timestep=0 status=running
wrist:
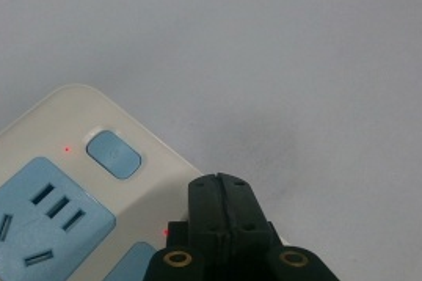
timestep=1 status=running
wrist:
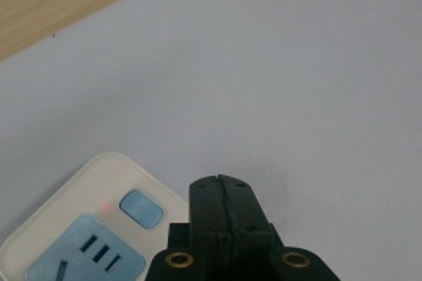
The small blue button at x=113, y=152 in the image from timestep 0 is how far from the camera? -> 5 in
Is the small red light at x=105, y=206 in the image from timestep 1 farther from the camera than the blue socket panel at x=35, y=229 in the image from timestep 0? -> Yes
